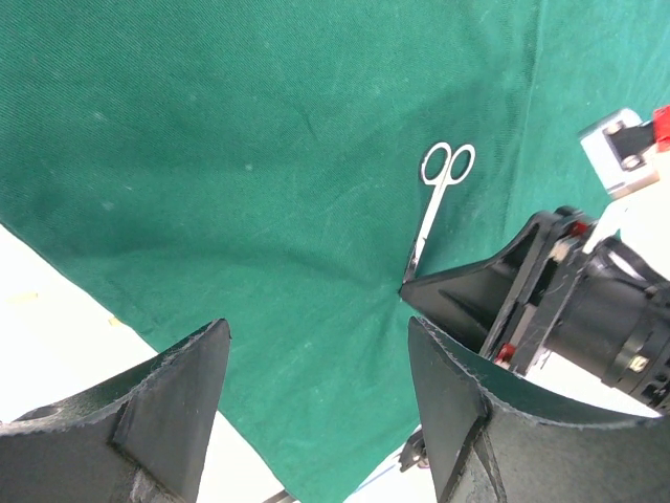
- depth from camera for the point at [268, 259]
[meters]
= 0.216
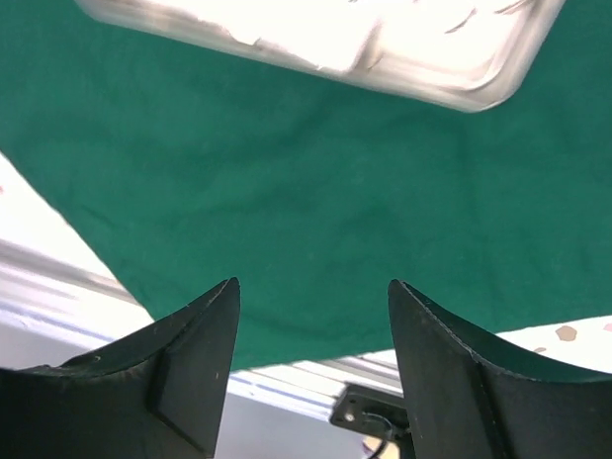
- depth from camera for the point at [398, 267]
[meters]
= 0.274
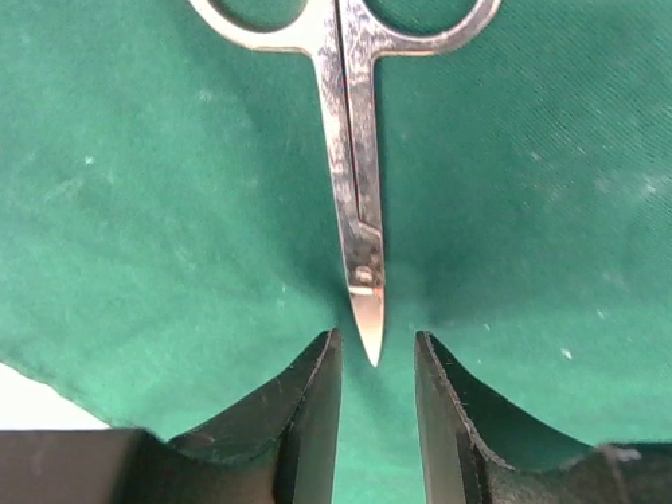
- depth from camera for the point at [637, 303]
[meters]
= 0.127
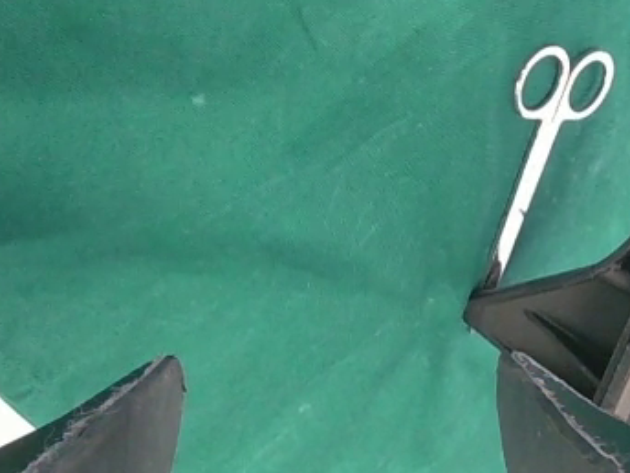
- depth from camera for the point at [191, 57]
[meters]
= 0.177
